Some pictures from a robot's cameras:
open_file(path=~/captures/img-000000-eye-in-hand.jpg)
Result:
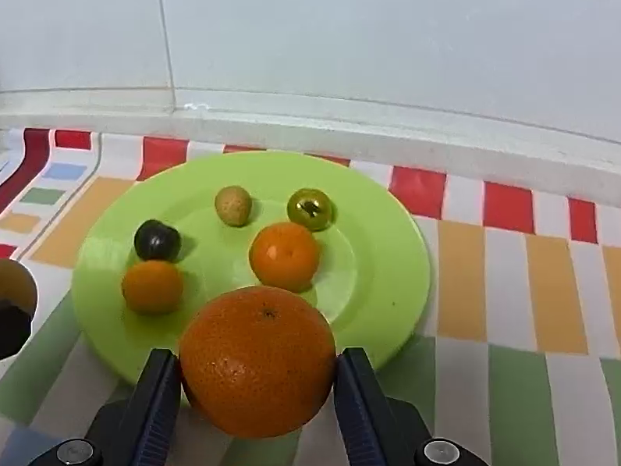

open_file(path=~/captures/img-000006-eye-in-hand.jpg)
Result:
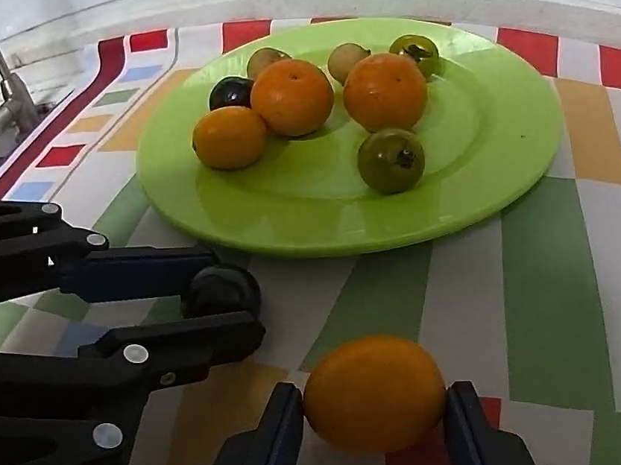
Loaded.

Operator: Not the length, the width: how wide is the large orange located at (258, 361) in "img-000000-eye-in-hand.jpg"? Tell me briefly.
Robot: roughly 1.5 in
